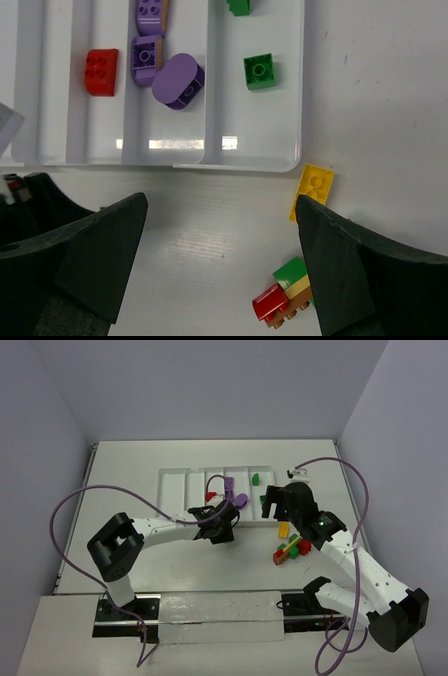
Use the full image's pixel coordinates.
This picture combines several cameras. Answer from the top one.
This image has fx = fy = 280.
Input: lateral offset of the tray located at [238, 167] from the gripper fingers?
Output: Right by 14 mm.
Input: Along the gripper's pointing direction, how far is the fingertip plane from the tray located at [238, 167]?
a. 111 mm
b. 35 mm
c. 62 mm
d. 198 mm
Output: a
